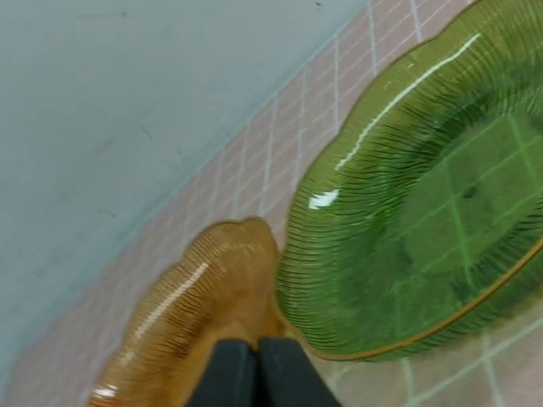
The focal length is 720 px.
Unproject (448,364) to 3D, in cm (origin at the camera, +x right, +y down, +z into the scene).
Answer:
(8.5, 7.8, 35.6)

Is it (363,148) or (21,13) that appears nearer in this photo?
(363,148)

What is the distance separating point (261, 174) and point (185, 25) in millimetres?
189

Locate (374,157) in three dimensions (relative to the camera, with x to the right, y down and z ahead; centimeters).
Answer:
(6.8, -3.0, 48.1)

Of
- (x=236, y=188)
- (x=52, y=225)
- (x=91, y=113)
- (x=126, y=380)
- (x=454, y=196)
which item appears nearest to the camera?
(x=454, y=196)

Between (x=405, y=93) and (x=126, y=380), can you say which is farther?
(x=126, y=380)

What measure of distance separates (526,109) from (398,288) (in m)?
0.12

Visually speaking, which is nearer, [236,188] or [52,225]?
[236,188]

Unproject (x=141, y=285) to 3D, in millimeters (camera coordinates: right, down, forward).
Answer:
(-146, 92, 806)

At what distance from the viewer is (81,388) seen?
0.79 metres

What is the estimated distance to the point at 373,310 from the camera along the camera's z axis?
0.42 meters

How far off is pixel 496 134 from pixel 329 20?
1.213 feet

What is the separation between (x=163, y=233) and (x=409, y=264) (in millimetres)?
471

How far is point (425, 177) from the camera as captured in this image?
457mm

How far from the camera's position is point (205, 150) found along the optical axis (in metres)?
0.86

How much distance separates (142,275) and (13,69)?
10.67 inches

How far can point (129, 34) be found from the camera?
30.16 inches

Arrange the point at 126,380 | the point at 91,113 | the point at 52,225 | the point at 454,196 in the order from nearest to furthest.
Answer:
the point at 454,196 → the point at 126,380 → the point at 91,113 → the point at 52,225

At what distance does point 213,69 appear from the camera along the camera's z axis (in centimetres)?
79.2

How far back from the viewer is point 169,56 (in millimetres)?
782

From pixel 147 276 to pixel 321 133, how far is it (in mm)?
289

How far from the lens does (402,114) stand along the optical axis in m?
0.47

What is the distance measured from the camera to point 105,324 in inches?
33.03
